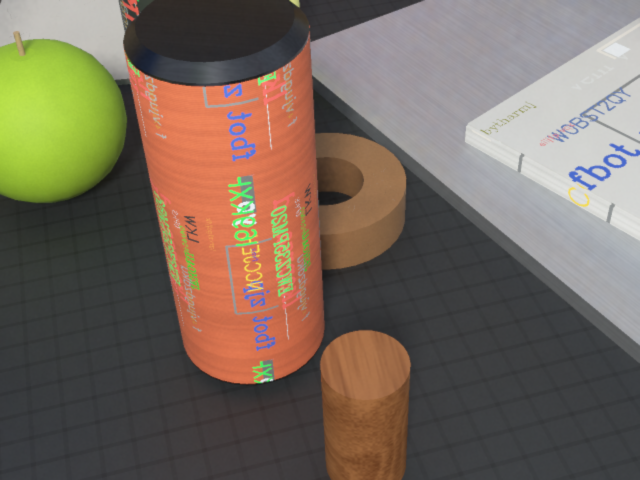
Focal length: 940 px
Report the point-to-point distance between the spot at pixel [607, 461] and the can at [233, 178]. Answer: 6.1 inches.
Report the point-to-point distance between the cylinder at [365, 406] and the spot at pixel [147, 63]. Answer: 4.5 inches.
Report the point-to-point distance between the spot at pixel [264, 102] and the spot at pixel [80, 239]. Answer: 6.7 inches.
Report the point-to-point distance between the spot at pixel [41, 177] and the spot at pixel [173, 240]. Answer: 4.4 inches.
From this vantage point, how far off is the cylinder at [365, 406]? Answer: 10.7 inches.
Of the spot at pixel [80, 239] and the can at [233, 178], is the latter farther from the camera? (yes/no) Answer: No.
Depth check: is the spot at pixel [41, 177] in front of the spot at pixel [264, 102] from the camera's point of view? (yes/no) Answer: No.
